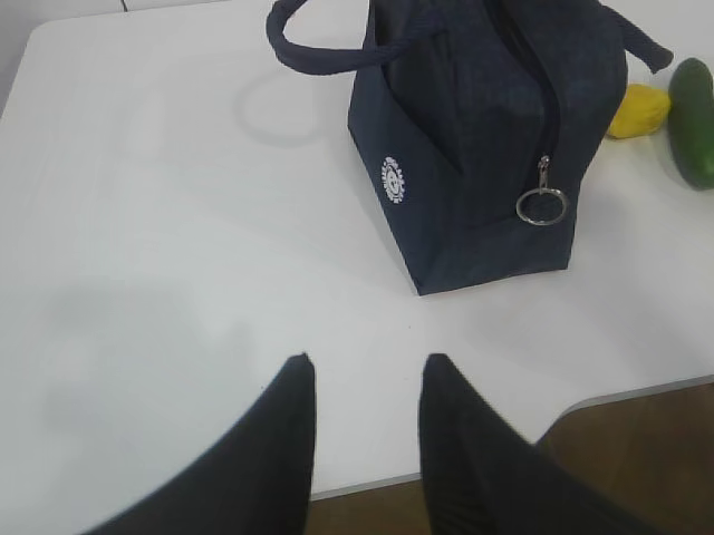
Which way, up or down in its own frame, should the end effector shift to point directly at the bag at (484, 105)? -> up
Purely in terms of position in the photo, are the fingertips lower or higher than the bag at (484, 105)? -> lower
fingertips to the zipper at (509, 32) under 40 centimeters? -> yes
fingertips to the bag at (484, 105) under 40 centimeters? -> yes
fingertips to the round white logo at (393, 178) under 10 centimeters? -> no
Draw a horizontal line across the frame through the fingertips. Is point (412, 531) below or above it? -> below
